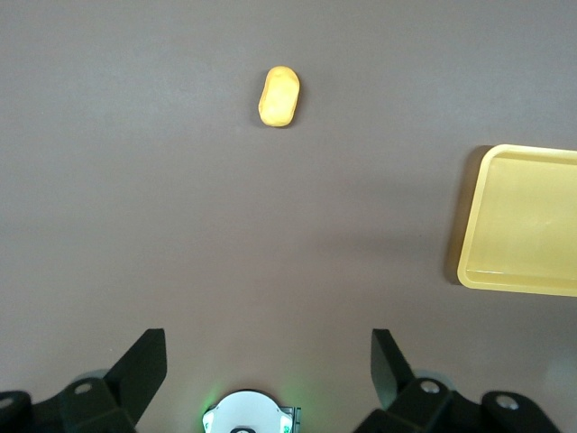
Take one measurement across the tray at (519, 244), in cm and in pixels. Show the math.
Actual size ≈ 26.3 cm
Edge pixels: (516, 290), (528, 147)
Apparent size = √((528 − 516)² + (290 − 147)²) = 144 px
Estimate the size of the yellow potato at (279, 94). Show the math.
Actual size ≈ 9.1 cm
Edge pixels: (271, 126), (287, 67)
Apparent size = √((287 − 271)² + (126 − 67)²) = 61 px
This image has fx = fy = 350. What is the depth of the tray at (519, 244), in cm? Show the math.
Distance = focal length × actual size / apparent size = 350 × 26.3 / 144 = 63.9 cm
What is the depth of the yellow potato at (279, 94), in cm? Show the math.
Distance = focal length × actual size / apparent size = 350 × 9.1 / 61 = 52.2 cm
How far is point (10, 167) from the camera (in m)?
0.607
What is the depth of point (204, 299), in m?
0.665
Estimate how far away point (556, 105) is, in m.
0.587
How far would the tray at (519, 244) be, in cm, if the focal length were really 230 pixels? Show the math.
Distance = focal length × actual size / apparent size = 230 × 26.3 / 144 = 42.0 cm
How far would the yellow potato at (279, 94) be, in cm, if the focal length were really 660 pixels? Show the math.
Distance = focal length × actual size / apparent size = 660 × 9.1 / 61 = 98.5 cm
